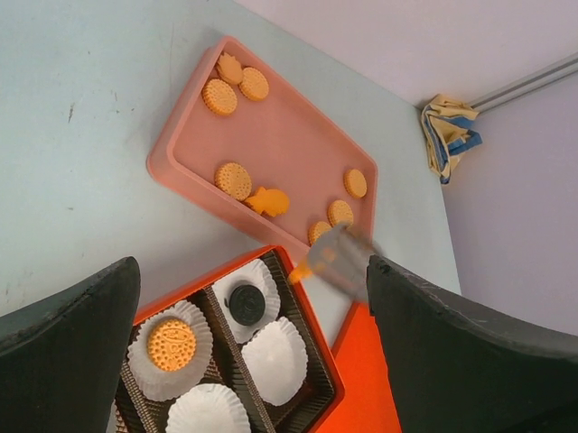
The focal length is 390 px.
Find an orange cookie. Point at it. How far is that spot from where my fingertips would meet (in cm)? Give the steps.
Where the fingertips would meet: at (252, 264), depth ~ 14.9 cm
Orange cookie: at (219, 95), depth ~ 48.2 cm
Forward = object depth - fingertip depth = 48.2 - 14.9 = 33.3 cm
Right of the fingertips ~ -4.5 cm
Down from the fingertips ~ -17.0 cm
Distance = sqrt(forward**2 + right**2 + down**2) = sqrt(33.3**2 + (-4.5)**2 + (-17.0)**2) = 37.7 cm
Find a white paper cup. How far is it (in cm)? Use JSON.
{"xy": [163, 385], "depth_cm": 36.6}
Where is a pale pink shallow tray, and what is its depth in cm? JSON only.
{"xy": [277, 135], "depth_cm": 55.0}
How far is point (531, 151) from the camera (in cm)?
80.1
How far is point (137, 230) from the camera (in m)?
0.402
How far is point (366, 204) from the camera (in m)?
0.630
